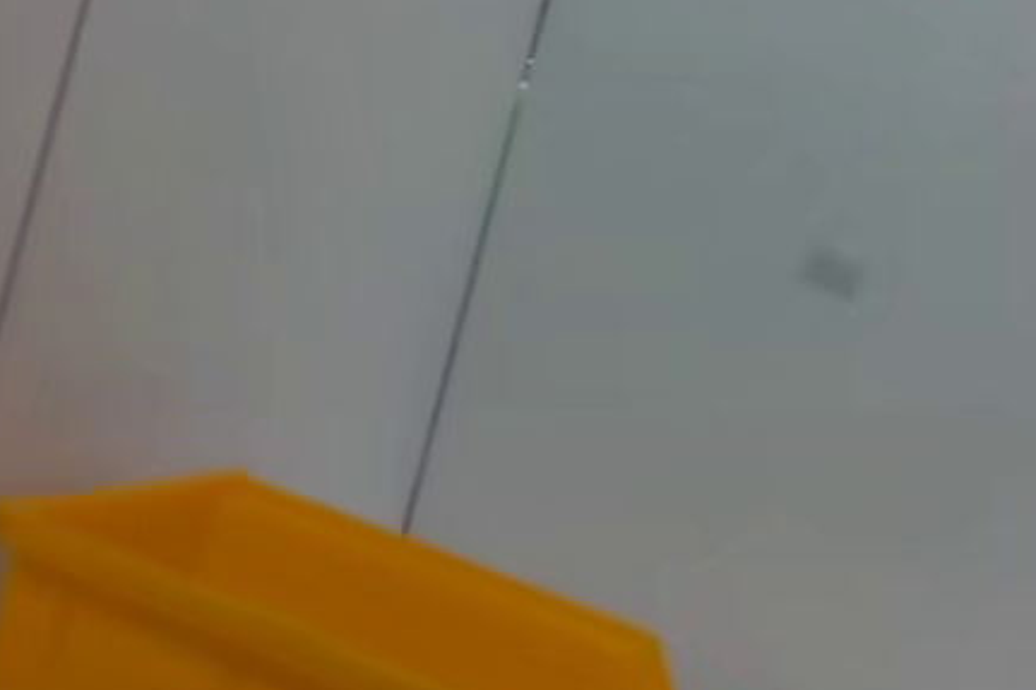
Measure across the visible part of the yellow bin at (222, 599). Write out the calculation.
Actual size: about 19.3 cm
Opposite edges: (6, 599), (561, 599)
Size in pixels = 561 - 6 = 555 px
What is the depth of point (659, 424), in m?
0.830
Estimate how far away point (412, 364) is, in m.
0.803
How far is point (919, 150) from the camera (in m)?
0.787
